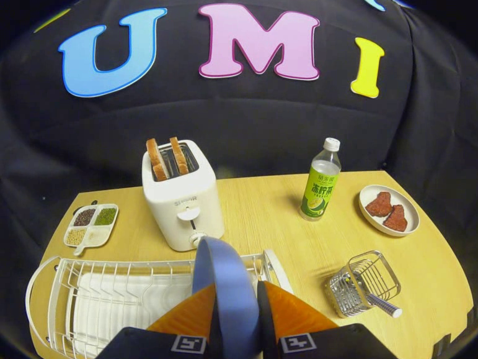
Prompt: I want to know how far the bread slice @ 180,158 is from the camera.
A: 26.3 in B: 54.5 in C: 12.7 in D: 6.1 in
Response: C

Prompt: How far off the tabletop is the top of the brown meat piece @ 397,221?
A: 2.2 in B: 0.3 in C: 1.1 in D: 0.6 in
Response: C

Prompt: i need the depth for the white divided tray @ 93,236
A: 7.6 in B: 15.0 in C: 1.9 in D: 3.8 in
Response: B

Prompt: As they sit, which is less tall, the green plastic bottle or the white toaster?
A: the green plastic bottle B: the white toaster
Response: B

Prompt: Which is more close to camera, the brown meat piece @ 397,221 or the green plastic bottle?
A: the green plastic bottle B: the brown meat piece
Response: A

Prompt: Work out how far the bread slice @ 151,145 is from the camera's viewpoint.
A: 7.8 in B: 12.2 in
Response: B

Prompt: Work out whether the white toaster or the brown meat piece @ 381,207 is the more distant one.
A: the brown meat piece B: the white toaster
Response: A

